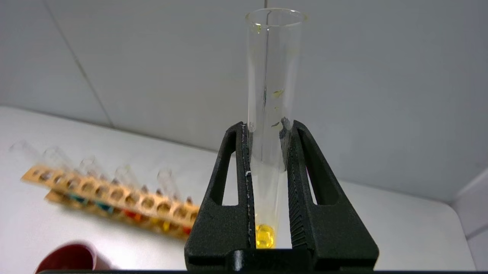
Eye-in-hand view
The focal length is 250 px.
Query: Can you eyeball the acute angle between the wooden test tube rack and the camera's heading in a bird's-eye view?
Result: 74 deg
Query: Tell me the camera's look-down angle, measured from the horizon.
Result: 46 deg
